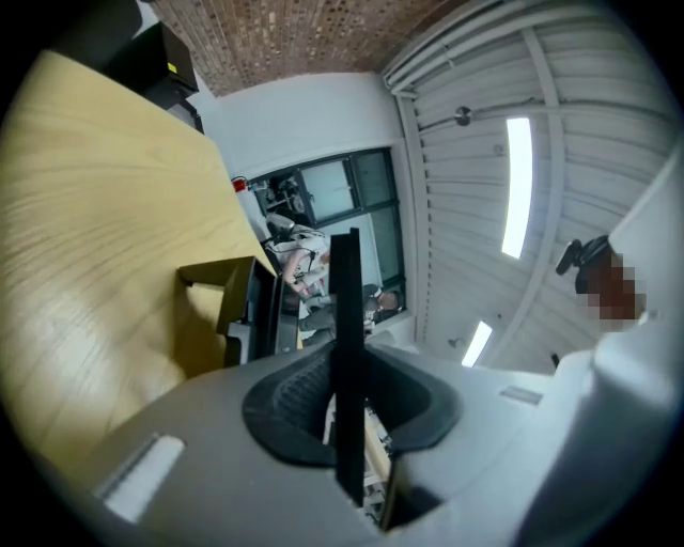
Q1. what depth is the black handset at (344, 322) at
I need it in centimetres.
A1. Somewhere near 9.7cm.

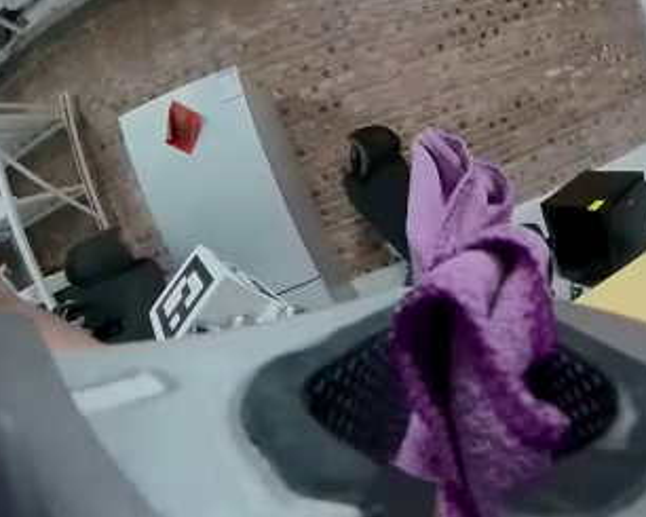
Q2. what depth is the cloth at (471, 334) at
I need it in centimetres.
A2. Somewhere near 6.8cm.

